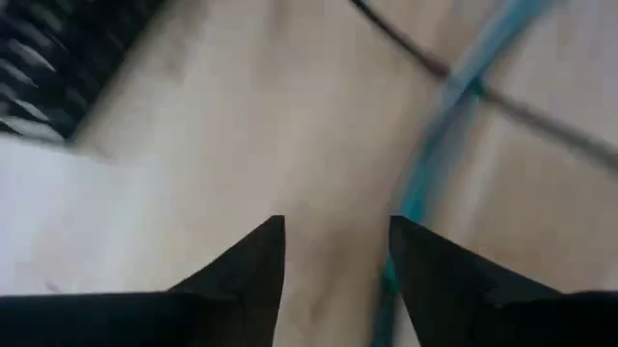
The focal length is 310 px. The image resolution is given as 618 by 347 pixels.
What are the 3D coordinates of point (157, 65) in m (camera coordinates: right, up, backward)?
(-0.108, 0.079, -0.219)

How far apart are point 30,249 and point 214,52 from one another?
19.9 cm

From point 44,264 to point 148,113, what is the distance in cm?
13.2

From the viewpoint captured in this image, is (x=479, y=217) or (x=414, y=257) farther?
(x=479, y=217)

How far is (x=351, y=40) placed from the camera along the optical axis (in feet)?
0.570

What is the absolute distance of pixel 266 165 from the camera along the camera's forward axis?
0.178m

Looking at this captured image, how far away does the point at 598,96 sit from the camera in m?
0.132

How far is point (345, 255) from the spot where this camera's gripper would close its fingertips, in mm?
50

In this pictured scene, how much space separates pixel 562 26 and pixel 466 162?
2.97 inches

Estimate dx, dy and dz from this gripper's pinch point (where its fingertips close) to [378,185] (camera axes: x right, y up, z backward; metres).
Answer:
(0.023, 0.015, -0.046)

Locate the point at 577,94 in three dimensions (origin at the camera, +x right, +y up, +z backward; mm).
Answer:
(116, 36, -135)

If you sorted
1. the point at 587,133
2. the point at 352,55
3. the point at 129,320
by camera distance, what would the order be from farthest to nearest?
the point at 352,55 > the point at 587,133 > the point at 129,320

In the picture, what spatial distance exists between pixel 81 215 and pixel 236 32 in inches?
6.54

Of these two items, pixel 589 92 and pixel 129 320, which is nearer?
pixel 129 320

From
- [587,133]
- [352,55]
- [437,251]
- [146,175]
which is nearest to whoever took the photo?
[437,251]

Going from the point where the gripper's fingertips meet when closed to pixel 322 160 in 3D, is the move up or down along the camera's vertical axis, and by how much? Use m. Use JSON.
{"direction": "up", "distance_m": 0.028}

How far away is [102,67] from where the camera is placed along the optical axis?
19.0 cm

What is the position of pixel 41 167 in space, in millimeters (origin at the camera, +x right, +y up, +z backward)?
(-210, 7, -240)

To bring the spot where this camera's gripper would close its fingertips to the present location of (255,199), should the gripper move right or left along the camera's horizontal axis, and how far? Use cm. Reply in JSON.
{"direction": "left", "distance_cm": 4.2}

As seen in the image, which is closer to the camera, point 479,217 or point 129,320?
point 129,320

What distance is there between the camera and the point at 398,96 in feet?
0.525

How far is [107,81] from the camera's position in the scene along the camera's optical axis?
196mm

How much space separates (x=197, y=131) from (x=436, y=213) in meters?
0.148

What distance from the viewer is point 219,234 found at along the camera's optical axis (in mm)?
179

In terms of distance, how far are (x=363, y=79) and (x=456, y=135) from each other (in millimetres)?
56

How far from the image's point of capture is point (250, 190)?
0.178 meters

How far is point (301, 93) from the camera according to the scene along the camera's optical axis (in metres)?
0.178
